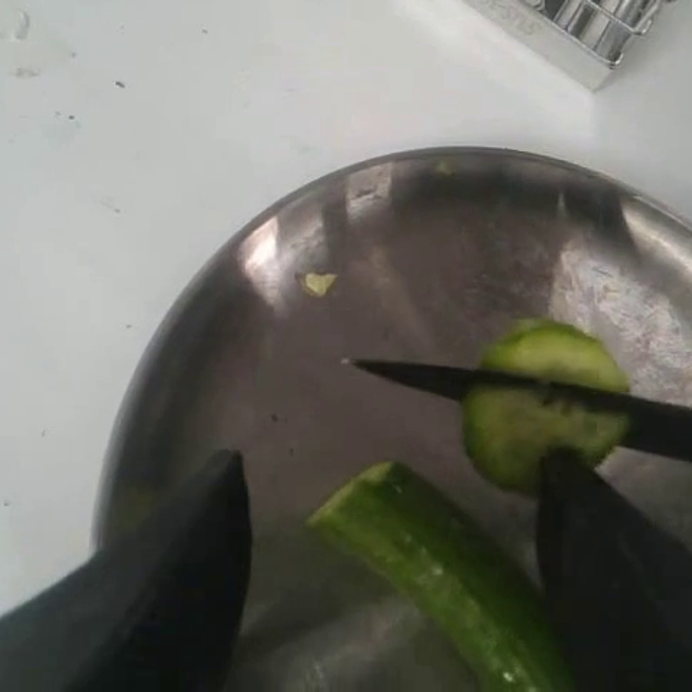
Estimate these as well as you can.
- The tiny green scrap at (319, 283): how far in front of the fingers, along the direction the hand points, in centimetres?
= 11.1
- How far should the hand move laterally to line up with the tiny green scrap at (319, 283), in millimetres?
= left 23
